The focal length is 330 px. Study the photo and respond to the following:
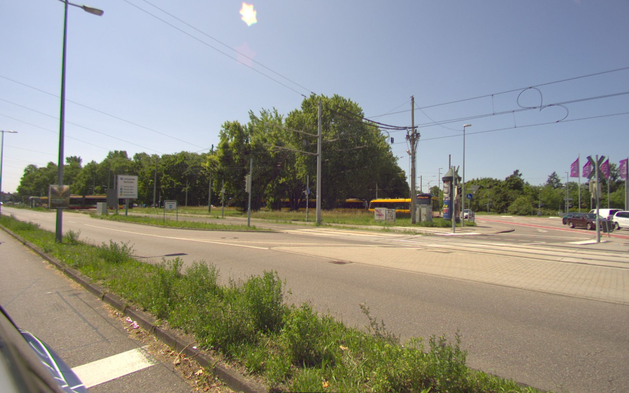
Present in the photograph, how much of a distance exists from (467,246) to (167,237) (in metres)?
14.4

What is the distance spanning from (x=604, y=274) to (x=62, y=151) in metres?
17.0

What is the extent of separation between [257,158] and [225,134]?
5.54m

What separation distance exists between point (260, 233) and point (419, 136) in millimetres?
16181

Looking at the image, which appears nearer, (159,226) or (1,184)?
(159,226)

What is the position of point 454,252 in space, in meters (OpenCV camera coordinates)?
(5.48, 2.10, 12.33)

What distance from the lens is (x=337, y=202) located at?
54953 mm

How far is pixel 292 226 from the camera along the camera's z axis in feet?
90.6

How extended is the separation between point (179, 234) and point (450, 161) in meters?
34.9

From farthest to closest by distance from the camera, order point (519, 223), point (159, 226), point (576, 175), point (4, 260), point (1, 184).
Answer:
point (576, 175) > point (519, 223) > point (1, 184) > point (159, 226) > point (4, 260)

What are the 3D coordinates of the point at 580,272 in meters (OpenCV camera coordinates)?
(7.09, 1.97, 8.55)

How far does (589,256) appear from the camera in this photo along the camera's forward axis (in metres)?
12.2

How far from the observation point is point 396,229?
24.8m

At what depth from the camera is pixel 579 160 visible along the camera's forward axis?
6130 cm

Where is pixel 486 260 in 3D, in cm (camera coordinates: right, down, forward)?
(552, 199, 1022)

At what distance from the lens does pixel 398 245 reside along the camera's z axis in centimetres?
1463

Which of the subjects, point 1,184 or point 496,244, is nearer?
point 496,244

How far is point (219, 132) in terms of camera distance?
154 ft

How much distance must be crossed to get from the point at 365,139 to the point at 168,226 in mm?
36145

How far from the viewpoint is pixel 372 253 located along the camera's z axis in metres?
11.4

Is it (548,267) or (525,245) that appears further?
(525,245)

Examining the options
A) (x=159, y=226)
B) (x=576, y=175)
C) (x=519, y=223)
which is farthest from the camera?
(x=576, y=175)

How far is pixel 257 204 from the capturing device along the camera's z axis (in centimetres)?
4960
